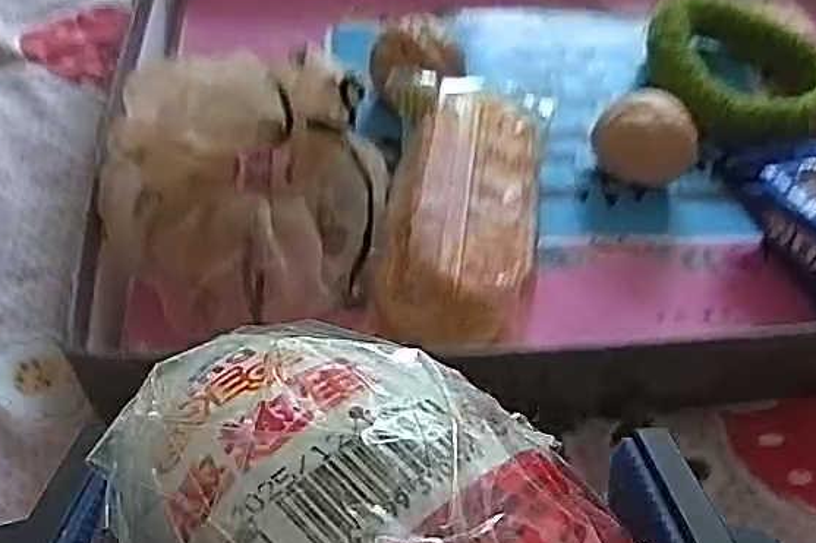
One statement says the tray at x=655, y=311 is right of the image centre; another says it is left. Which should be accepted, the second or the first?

the first

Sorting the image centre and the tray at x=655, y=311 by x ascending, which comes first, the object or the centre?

the centre

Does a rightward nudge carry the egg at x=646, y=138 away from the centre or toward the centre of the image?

away from the centre

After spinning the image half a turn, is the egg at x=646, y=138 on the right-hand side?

no

